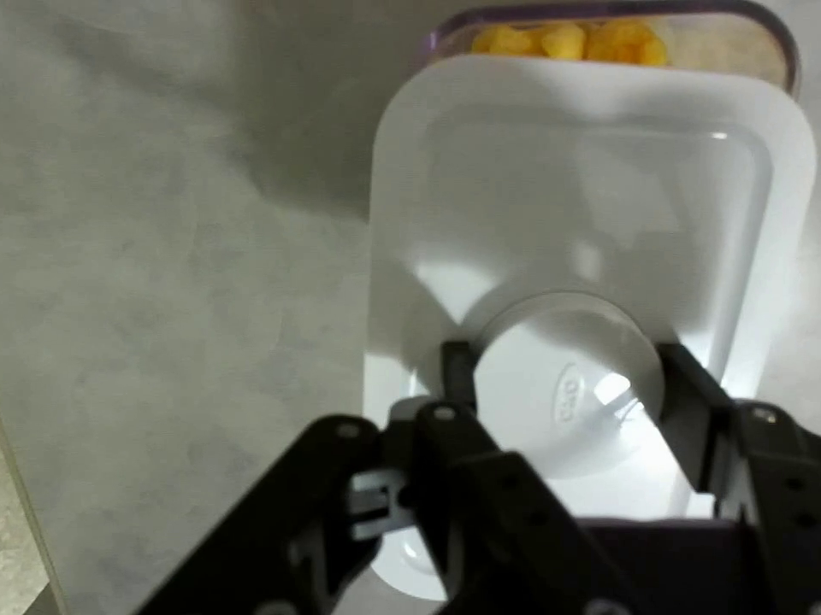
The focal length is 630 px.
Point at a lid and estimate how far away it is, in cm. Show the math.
Pixel: (593, 186)
Edges: (371, 270), (778, 305)
Span in the image = √((778 − 371)² + (305 − 270)²) = 409 px
Real span ≈ 11.6 cm
Distance = focal length × real span ÷ span in the image = 630 × 11.6 ÷ 409 = 17.9 cm
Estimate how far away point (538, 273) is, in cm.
17.4
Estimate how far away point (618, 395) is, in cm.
17.0
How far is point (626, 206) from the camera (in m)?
0.169
